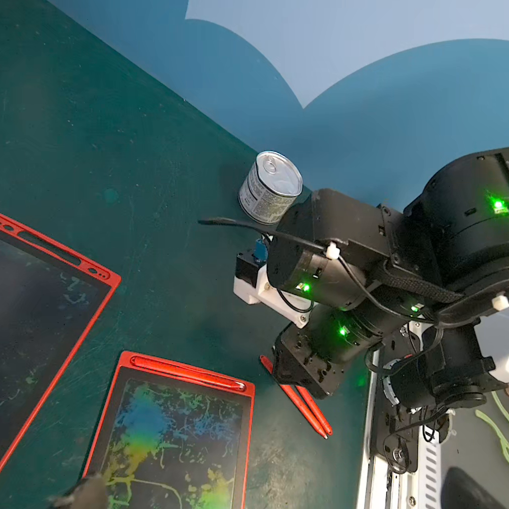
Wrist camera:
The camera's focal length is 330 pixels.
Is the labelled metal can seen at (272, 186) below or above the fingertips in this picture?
above
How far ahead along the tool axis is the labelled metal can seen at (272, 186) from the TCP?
15.1 inches
